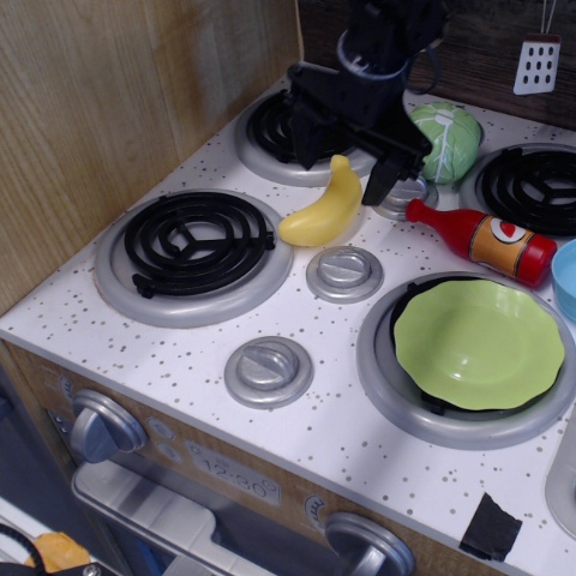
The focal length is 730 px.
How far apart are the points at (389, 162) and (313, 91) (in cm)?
6.2
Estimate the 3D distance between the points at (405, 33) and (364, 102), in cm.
5.9
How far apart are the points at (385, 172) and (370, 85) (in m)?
0.060
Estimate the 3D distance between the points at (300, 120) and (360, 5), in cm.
10.0
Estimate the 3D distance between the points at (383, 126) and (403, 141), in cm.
1.5
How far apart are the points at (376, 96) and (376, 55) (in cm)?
2.8
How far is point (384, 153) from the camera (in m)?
0.454
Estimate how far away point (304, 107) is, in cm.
45.4
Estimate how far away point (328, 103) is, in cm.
44.1
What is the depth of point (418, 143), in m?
0.440
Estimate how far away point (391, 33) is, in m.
0.375
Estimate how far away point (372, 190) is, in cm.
47.3
